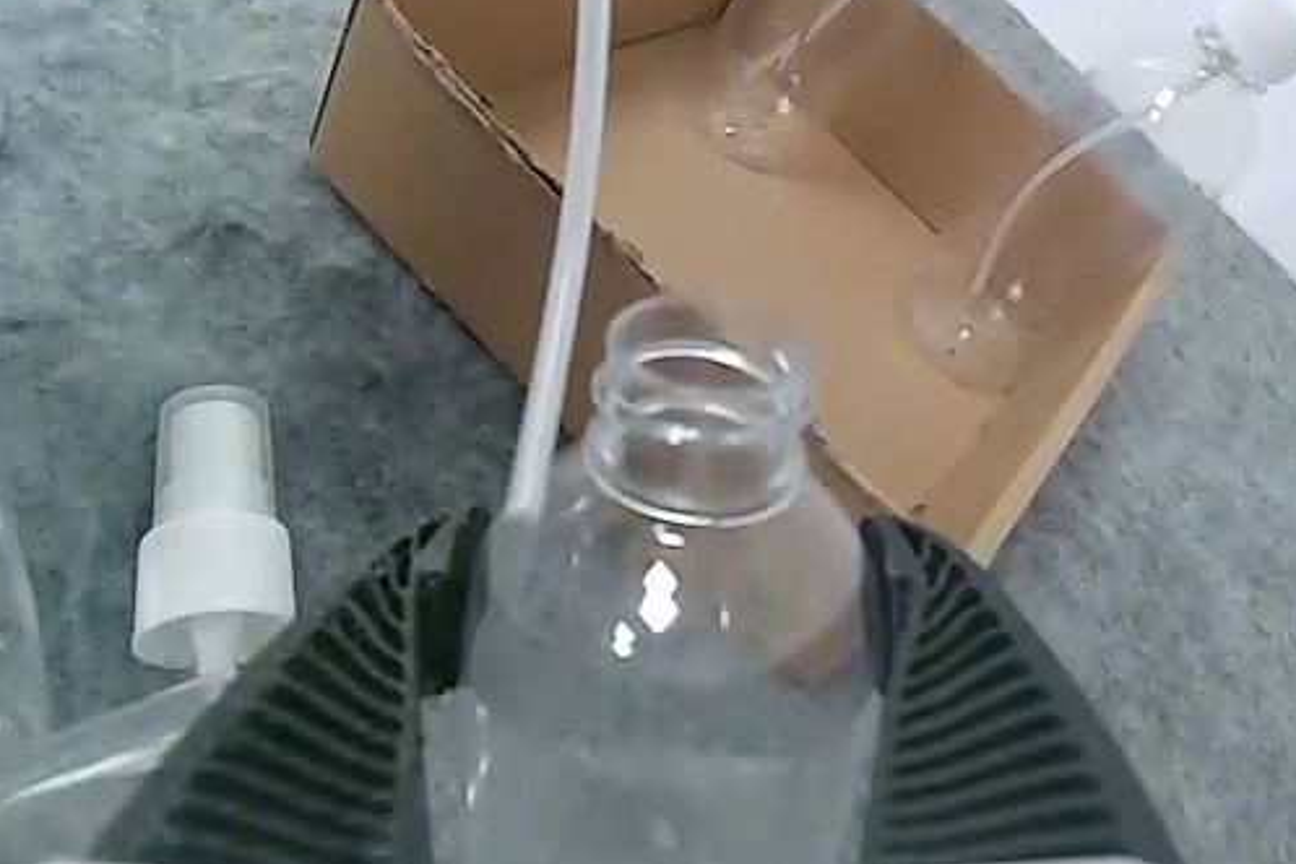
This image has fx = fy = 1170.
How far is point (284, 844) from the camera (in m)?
0.08
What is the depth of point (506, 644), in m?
0.11
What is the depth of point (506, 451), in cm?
28.2
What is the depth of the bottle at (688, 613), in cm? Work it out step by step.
True size ≈ 3.8 cm
Opposite edges: (471, 606), (859, 619)
Size in the image = sqrt((859 - 471)^2 + (619 - 606)^2) = 388 px
Distance from the camera = focal length * true size / size in the image = 1170 * 3.8 / 388 = 11.5 cm
